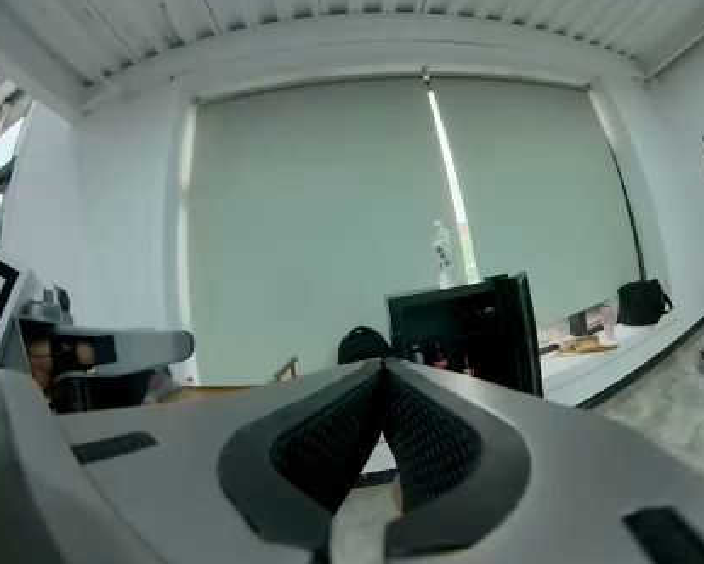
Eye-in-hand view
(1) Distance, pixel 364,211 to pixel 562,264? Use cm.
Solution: Around 142.5 centimetres.
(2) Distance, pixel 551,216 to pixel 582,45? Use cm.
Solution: Around 180.2 centimetres.
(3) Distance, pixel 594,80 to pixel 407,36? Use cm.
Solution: Around 195.5 centimetres.
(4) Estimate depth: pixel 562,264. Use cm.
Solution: Estimated at 145.0 centimetres.
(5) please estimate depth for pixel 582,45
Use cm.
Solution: Roughly 111.6 centimetres from the viewpoint.
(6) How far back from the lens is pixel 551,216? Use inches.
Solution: The camera is 56.8 inches from pixel 551,216.
